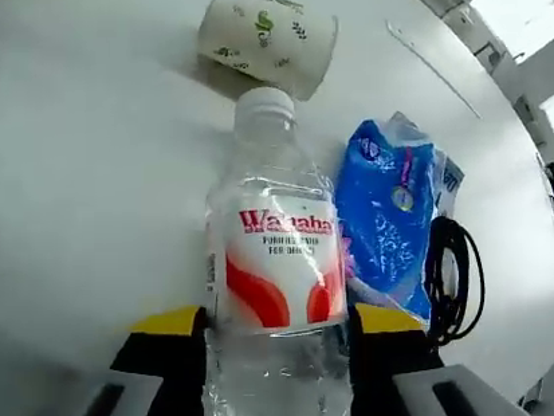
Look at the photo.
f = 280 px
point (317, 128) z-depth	20.3 cm
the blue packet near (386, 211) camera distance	17.3 cm
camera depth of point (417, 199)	17.9 cm
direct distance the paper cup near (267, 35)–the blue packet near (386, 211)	13.1 cm
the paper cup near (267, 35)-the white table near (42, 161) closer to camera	the white table
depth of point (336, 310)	9.8 cm
